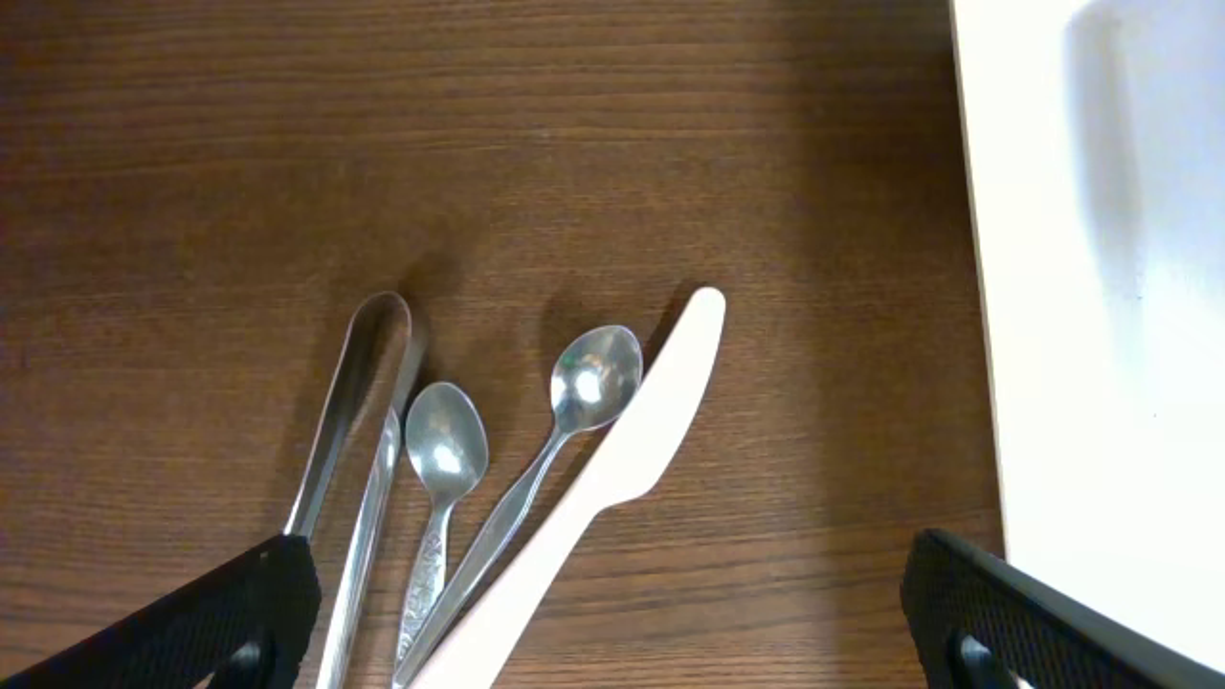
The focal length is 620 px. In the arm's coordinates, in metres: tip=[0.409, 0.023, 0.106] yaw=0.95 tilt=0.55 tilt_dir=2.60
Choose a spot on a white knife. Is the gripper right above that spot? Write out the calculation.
White knife: at (626, 466)
Spot straight below the gripper: (626, 479)
Error right in the image ≈ 0.000 m
Error up in the image ≈ 0.005 m
Image right, in the arm's axes = (cos(yaw), sin(yaw)) = (cos(0.95), sin(0.95)) = (0.582, 0.813)
Image up, in the arm's axes = (-sin(yaw), cos(yaw)) = (-0.813, 0.582)
Move = error right × image right + error up × image up = 0.000 × (0.582, 0.813) + 0.005 × (-0.813, 0.582) = (-0.004, 0.003) m
Target = tip + move = (0.409, 0.023) + (-0.004, 0.003) = (0.405, 0.026) m
Distance to move = √((-0.004)² + 0.003²) = 0.005 m
Lined up (within 0.02 m)? 0.005 < 0.02, so yes
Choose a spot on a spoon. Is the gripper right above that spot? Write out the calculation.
Spoon: at (598, 370)
Spot straight below the gripper: (626, 479)
Error right in the image ≈ -0.008 m
Error up in the image ≈ 0.036 m
Image right, in the arm's axes = (cos(yaw), sin(yaw)) = (cos(0.95), sin(0.95)) = (0.582, 0.813)
Image up, in the arm's axes = (-sin(yaw), cos(yaw)) = (-0.813, 0.582)
Move = error right × image right + error up × image up = -0.008 × (0.582, 0.813) + 0.036 × (-0.813, 0.582) = (-0.034, 0.014) m
Target = tip + move = (0.409, 0.023) + (-0.034, 0.014) = (0.375, 0.037) m
Distance to move = √((-0.034)² + 0.014²) = 0.037 m
Lined up (within 0.02 m)? 0.037 ≥ 0.02, so no
